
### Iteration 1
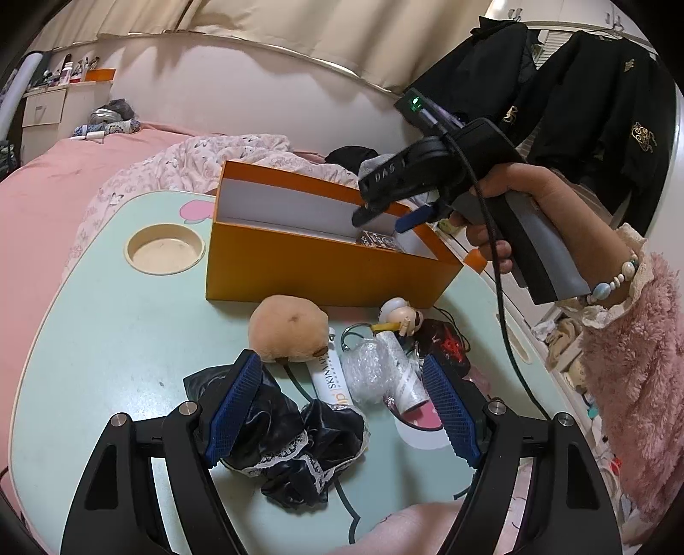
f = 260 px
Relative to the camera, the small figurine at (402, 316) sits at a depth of 210 millimeters.
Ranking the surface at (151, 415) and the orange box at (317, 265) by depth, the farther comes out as the orange box at (317, 265).
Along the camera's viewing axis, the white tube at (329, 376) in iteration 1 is 166 millimeters out.

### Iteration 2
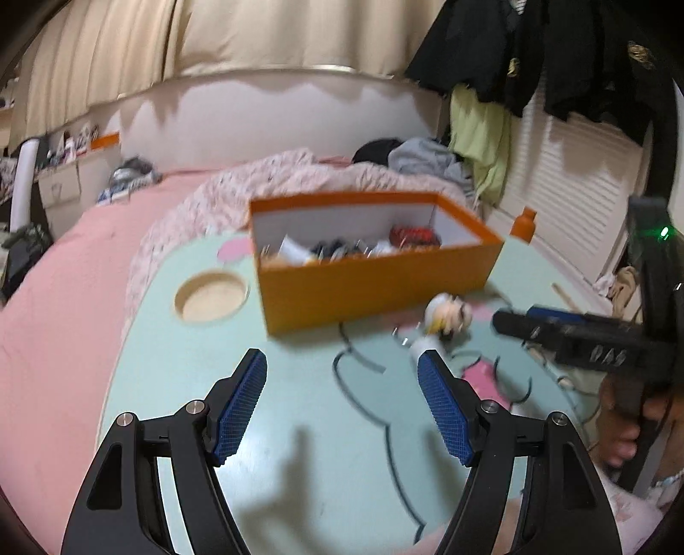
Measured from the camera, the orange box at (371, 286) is 206 millimeters away.
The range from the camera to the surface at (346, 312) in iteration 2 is 217 millimeters.
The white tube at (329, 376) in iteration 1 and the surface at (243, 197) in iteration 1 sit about 219 millimeters from each other.
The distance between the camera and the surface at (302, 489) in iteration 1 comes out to 95 millimeters.
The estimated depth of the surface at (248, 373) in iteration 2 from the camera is 90 millimeters.
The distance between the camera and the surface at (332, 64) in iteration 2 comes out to 985 millimeters.
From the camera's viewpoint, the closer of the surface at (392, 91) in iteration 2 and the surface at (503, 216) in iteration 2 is the surface at (503, 216) in iteration 2.
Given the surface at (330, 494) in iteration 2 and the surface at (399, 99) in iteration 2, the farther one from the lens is the surface at (399, 99) in iteration 2.
